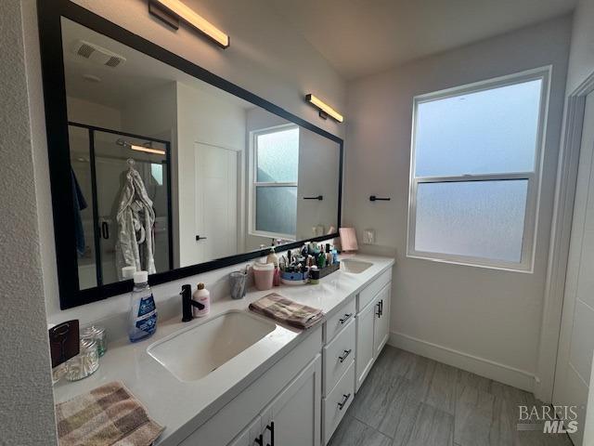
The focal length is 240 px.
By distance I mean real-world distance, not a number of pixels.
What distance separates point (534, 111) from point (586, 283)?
1185 millimetres

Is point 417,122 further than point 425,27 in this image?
Yes

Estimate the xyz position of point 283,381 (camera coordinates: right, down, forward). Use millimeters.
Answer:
(-50, 590, 899)

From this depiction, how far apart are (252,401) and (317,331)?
41 centimetres

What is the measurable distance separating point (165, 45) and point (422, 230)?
2194mm

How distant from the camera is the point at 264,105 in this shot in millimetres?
1481

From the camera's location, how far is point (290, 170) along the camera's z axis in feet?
6.14

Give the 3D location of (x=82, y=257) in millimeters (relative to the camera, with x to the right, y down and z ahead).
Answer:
(-730, 118, 820)

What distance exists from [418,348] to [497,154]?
5.70 feet

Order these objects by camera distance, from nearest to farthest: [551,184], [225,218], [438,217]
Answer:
[225,218] < [551,184] < [438,217]

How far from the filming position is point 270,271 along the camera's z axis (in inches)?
55.4

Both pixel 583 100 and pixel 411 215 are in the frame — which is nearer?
pixel 583 100

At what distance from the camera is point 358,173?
7.81ft

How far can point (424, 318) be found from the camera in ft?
6.98

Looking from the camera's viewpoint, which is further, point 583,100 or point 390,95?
point 390,95

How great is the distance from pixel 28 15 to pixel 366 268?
7.00 ft

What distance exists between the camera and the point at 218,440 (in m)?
0.67

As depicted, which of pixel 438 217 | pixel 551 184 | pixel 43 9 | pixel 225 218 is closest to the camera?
pixel 43 9

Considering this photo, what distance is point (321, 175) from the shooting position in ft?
7.16

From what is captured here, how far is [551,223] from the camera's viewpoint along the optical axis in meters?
1.62

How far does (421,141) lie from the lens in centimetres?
214

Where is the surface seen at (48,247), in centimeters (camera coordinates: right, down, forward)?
(-77, 8, 75)

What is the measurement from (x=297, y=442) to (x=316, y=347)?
1.22ft
